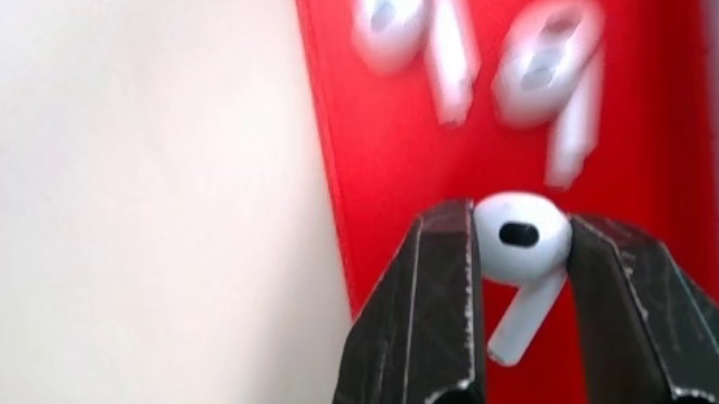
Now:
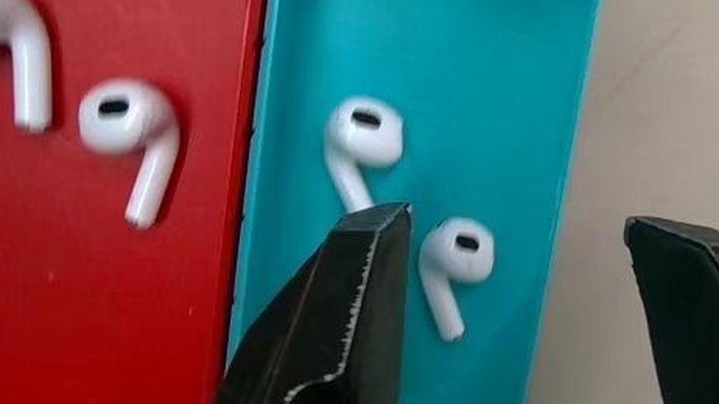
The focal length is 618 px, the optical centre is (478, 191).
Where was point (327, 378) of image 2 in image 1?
on the gripper
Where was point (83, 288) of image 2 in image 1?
hidden
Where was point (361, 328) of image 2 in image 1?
on the gripper
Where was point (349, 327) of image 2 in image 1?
on the gripper
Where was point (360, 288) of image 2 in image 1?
on the gripper
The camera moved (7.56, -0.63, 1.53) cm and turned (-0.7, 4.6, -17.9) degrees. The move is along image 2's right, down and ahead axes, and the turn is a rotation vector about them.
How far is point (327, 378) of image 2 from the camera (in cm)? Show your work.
Same point in image 1: it moves with the camera, so can't triangulate
Depth ≈ 6.0 cm
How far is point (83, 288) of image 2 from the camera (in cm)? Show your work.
Same point in image 1: hidden, so can't triangulate
Depth ≈ 13.2 cm
